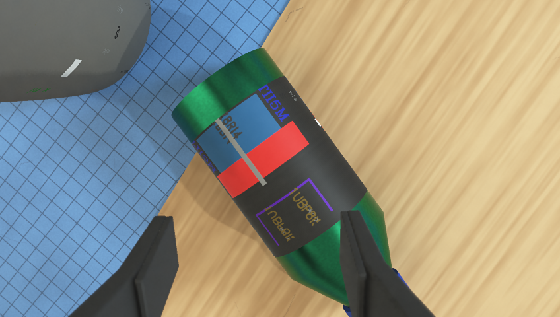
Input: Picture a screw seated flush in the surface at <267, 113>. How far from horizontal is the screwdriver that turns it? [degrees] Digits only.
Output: 61
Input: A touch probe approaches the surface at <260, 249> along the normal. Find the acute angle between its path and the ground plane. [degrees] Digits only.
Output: 90
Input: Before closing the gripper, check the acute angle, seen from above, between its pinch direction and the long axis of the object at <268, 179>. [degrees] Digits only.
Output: 55
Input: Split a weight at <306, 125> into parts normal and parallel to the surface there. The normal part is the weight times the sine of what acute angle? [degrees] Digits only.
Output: 33
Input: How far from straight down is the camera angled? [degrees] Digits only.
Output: 9
